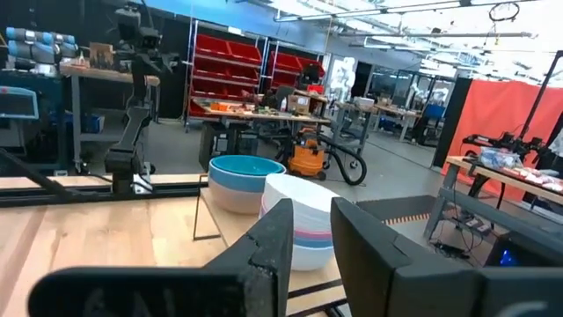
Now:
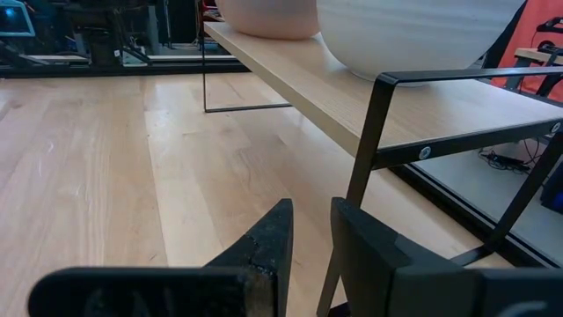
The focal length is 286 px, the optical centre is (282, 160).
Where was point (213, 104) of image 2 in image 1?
[199, 231]
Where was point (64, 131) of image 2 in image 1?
[101, 259]
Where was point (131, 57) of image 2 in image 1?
[141, 187]
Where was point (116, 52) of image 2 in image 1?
[131, 184]
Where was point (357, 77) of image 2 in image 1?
hidden
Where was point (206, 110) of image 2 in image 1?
[194, 238]
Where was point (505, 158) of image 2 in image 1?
[448, 246]
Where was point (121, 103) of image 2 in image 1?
[135, 230]
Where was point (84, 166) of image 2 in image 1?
hidden
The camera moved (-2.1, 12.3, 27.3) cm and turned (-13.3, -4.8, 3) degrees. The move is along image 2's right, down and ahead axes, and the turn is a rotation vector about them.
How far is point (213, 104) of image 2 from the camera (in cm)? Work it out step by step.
Match in image 1: (199, 231)
Lens distortion: small
Without the rotation = (199, 231) rotated by (13.3, 4.8, -3) degrees = (229, 166)
Parallax in y = 166 - 104 = 62 px
Pixels from centre = 166 - 160 = 6 px
Depth = (focal length · move down - pixels from centre · move ahead) / parallax = (286 · 12.3 - 6 · 27.3) / 62 = (3517.8 - 163.8) / 62 = 3354 / 62 = 54.1 cm
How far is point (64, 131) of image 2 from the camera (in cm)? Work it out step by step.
Match in image 1: (101, 259)
Lens distortion: small
Without the rotation = (101, 259) rotated by (13.3, 4.8, -3) degrees = (144, 194)
Parallax in x = 144 - 64 = 80 px
Pixels from centre = 144 - 282 = -138 px
Depth = (focal length · move right - pixels from centre · move ahead) / parallax = (286 · (-2.1) - (-138) · 27.3) / 80 = (-600.6 - (-3767.4)) / 80 = 3166.8 / 80 = 39.6 cm
